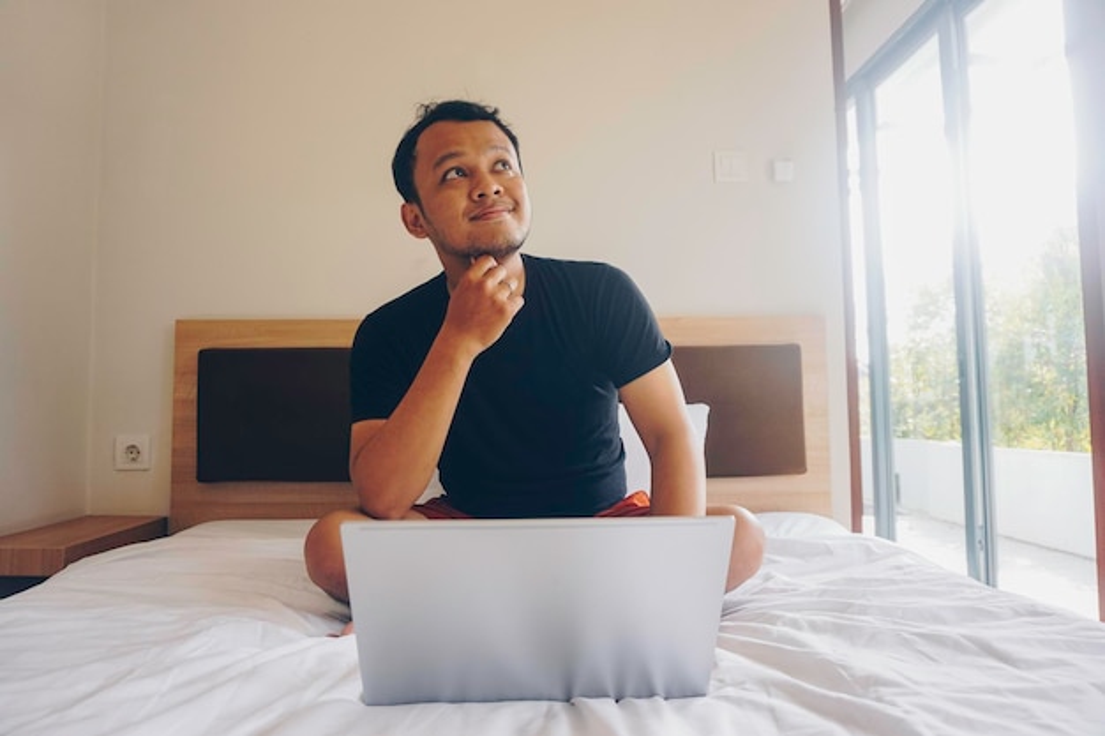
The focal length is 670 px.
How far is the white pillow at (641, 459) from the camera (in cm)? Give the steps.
Endpoints: (618, 426), (708, 426)
Real size: about 22.0 cm
Size in the image = 708 - 618 = 90 px
Depth = focal length * real size / size in the image = 670 * 22.0 / 90 = 163.8 cm
